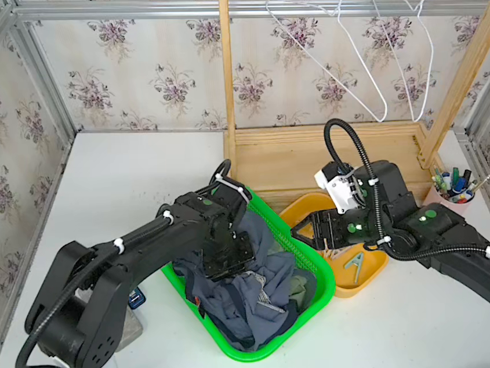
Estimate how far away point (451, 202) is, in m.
0.940
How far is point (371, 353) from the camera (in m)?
0.847
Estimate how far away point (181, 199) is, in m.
0.668
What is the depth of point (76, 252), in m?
0.486
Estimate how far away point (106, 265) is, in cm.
49.2
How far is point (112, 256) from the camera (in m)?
0.501
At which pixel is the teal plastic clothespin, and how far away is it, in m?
(356, 260), 0.954 m
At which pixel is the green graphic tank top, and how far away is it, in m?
(304, 282), 0.880 m
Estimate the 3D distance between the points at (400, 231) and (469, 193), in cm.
44.9
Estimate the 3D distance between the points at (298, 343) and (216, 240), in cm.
33.4
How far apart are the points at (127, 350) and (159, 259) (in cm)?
39.9
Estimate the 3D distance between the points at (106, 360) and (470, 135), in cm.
116.9
